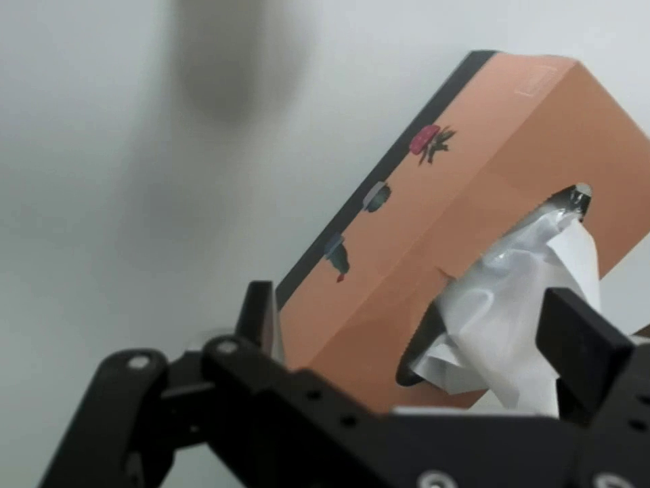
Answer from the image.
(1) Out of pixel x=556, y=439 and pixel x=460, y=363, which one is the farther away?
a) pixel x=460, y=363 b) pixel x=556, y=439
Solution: a
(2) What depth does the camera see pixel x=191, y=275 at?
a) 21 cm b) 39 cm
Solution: b
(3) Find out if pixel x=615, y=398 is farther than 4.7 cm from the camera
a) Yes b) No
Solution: a
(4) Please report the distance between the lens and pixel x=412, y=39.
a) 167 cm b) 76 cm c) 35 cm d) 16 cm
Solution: c
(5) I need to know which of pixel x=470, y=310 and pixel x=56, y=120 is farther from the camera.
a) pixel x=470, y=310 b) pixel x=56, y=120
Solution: b
